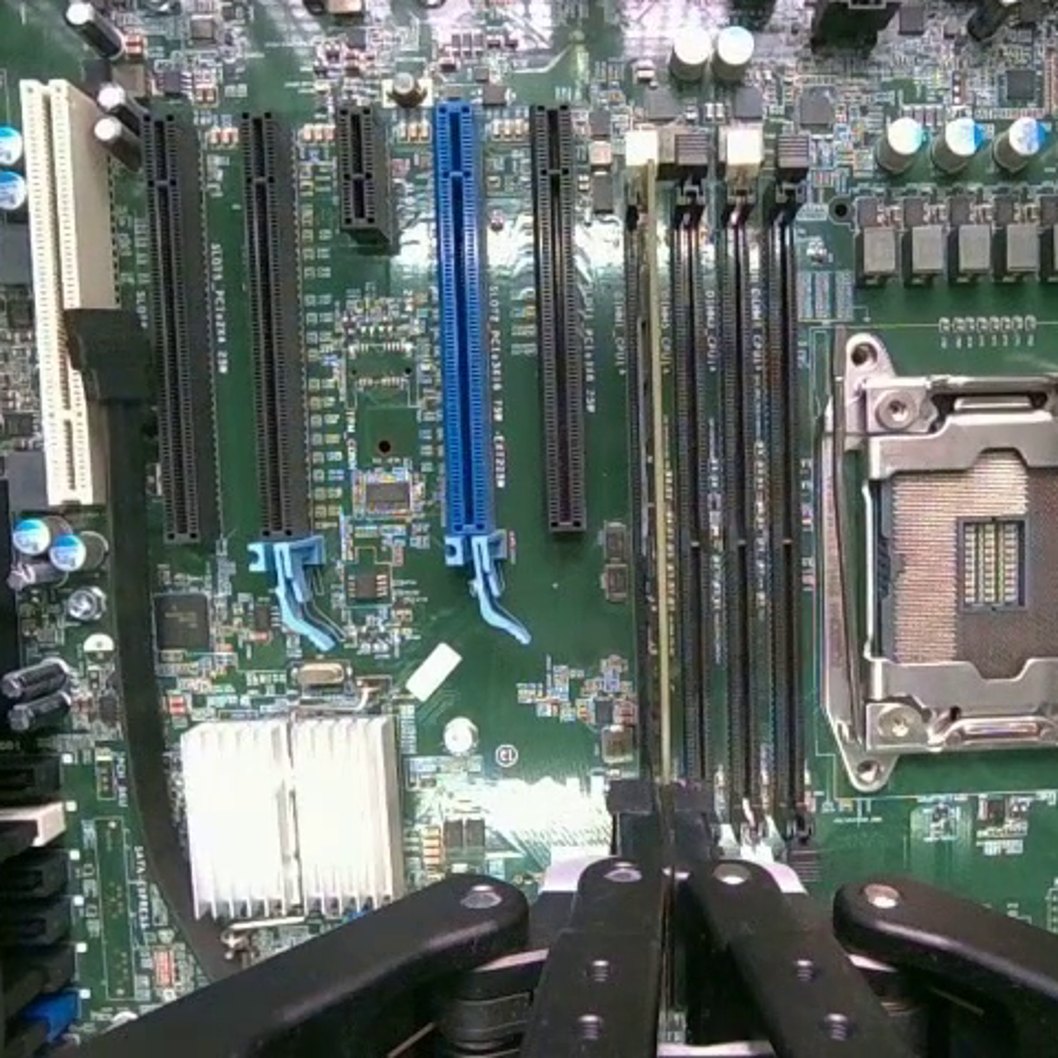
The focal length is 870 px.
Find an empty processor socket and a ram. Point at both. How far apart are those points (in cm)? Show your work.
Empty processor socket: at (988, 565), depth ≈ 19.6 cm
Ram: at (657, 505), depth ≈ 19.1 cm
Gap across the image ≈ 7.6 cm
Depth gap = 19.6 - 19.1 = 0.5 cm
Straight-line distance = sqrt(gap across the image^2 + depth gap^2) = sqrt(7.6^2 + 0.5^2) = 7.6 cm
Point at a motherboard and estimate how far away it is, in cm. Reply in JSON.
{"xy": [521, 737], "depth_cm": 19.7}
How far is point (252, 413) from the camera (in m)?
0.192
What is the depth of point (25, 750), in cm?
19.6
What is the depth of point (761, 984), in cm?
8.2
